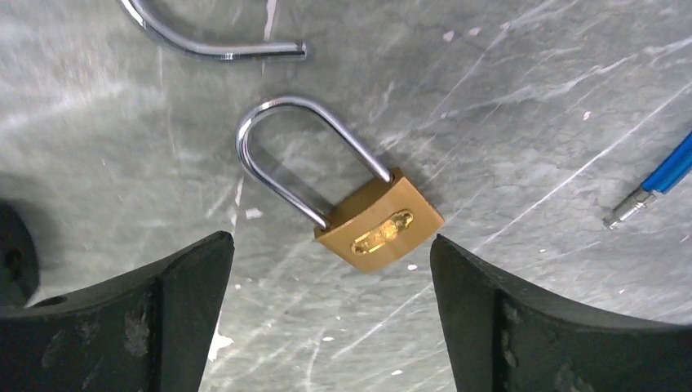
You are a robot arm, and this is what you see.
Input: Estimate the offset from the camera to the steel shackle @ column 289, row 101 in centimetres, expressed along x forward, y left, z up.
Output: (14.6, 2.3, 4.0)
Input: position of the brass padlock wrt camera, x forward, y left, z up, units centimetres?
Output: (17.9, -2.0, -1.0)
